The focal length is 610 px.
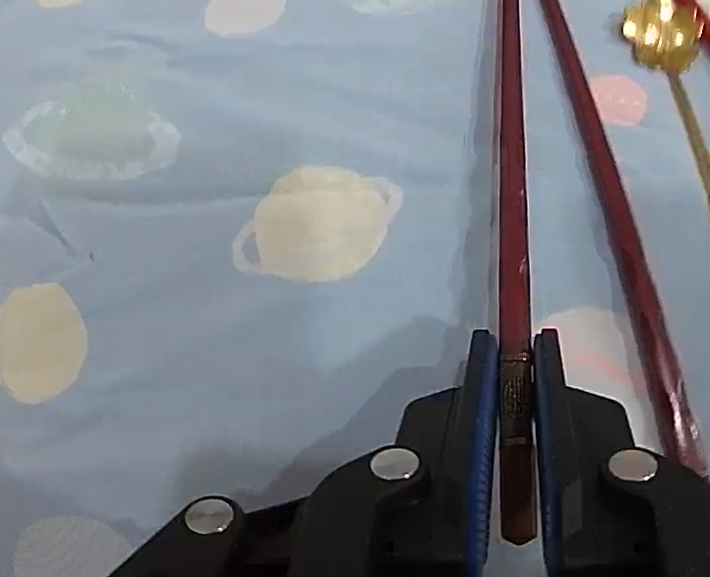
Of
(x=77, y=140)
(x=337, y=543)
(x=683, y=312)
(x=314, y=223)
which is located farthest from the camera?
(x=77, y=140)

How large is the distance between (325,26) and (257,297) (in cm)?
9.2

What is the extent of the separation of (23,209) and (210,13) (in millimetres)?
91

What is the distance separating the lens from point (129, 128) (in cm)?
17.8

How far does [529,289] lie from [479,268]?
14 millimetres

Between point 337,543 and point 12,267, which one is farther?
point 12,267

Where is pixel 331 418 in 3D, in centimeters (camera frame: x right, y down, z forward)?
(-0.6, 3.1, 14.1)

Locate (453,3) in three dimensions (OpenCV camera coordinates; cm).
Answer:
(2.9, -9.3, 18.0)

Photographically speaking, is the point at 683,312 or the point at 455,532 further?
the point at 683,312

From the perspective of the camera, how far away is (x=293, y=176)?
164 mm

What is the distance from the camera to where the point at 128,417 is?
0.482 feet

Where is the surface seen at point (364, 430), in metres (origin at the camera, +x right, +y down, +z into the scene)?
(0.001, 0.033, 0.139)

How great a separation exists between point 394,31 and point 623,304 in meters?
0.11

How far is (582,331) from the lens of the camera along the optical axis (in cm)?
13.9

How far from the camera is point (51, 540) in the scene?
0.453 feet

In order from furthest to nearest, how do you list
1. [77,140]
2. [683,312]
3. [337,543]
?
[77,140], [683,312], [337,543]

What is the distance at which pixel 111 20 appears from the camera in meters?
0.20

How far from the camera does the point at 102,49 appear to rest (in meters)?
0.19

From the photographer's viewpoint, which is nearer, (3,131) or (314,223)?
(314,223)

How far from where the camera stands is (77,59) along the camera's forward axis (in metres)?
0.19

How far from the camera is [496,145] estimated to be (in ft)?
0.53

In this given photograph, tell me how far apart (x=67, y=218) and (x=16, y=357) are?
0.145ft

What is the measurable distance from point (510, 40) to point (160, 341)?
0.439ft
